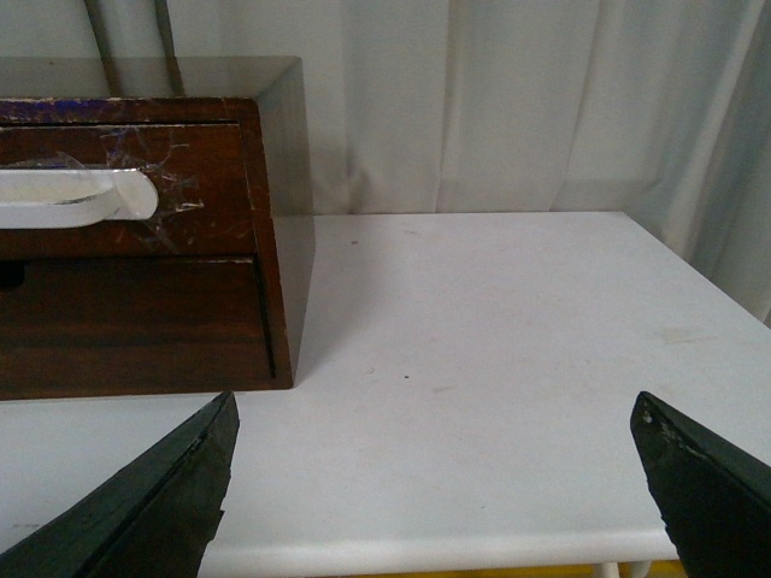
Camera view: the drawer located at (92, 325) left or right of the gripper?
I'm going with left.
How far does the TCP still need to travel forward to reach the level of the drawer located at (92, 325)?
19 cm forward.
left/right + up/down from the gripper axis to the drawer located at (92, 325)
Move 21 cm left and 11 cm down.
